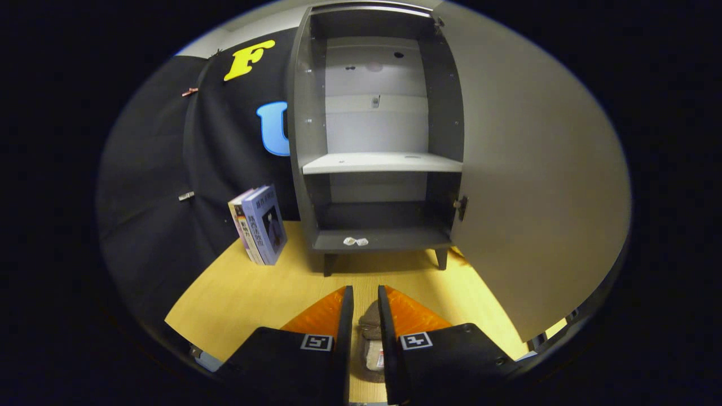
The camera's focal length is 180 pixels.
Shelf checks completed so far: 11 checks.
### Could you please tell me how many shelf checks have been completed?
So far, 11 checks have been completed.

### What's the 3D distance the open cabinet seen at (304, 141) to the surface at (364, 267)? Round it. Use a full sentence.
The estimated distance from the surface at (364, 267) to the open cabinet seen at (304, 141) is 39 cm.

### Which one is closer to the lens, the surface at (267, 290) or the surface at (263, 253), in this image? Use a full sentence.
Of the surface at (267, 290) and the surface at (263, 253), the one in front from the camera's view is the surface at (267, 290).

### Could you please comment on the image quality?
The view has strong fisheye distortion with black corners, but the main objects are clear enough to make out.

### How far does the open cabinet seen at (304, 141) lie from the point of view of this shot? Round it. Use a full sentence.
The camera depth at the open cabinet seen at (304, 141) is 33 cm.

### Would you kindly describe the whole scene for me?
A grey cabinet with its door swung open to the right stands on a light wood-coloured surface, and its shelves are mostly empty. To the left, a few books stand upright in front of a dark cloth with a yellow letter F and a blue letter on it. A gripper with black and orange fingers reaches in from the bottom of the view.

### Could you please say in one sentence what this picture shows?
A gripper with orange fingers faces an open grey cabinet standing on a light wooden surface, with books and a dark cloth backdrop beside it.

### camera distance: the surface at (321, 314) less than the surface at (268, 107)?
Yes.

